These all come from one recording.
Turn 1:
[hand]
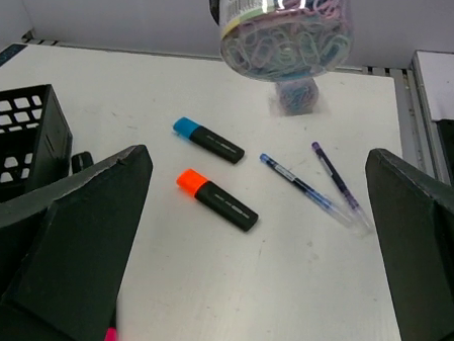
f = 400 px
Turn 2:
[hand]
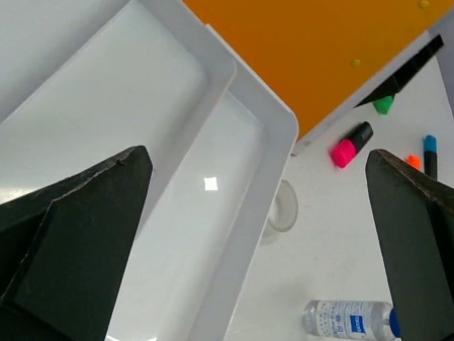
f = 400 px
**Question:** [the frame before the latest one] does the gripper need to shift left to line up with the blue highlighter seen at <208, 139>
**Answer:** Yep.

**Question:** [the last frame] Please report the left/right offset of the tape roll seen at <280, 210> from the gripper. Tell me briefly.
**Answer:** Roughly 0.015 m right.

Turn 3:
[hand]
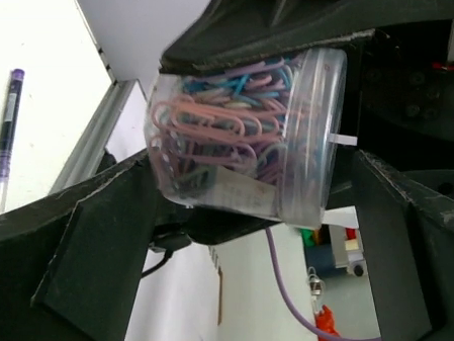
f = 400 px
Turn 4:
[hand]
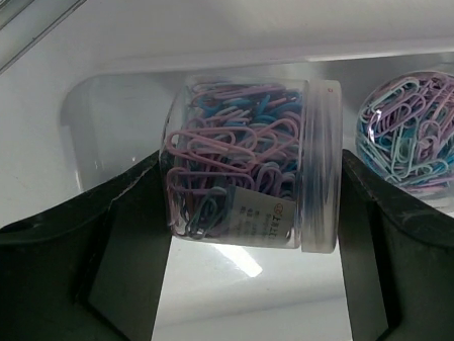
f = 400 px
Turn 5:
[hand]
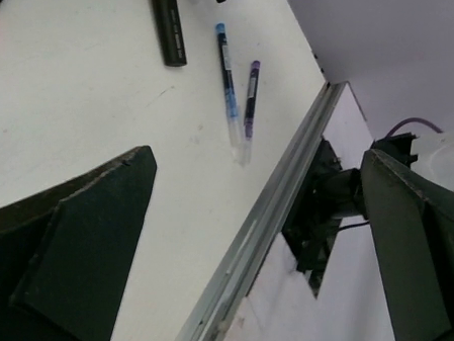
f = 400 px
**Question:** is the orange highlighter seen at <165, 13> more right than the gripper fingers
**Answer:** Nope.

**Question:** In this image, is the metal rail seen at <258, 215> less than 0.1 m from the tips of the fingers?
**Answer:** Nope.

